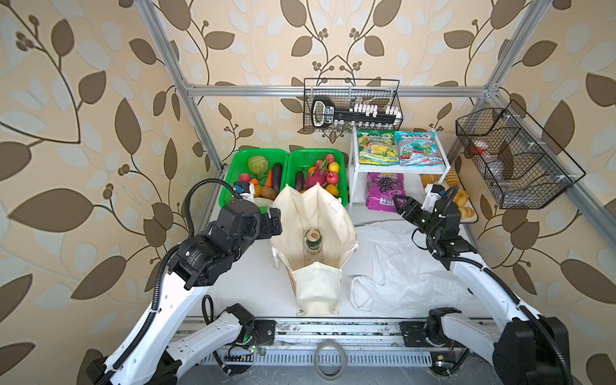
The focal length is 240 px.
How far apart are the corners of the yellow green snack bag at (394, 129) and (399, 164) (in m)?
0.15
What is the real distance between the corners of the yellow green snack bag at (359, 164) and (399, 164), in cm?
13.0
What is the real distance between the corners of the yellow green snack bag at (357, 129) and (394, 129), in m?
0.13
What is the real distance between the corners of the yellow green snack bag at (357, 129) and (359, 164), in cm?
15.9
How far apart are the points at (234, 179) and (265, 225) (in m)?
0.61
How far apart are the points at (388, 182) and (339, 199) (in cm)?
22.5
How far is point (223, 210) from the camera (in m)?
0.43
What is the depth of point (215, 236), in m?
0.45
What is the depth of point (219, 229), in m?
0.44
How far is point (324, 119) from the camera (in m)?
0.87
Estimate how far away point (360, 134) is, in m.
0.84
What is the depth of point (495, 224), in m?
0.93
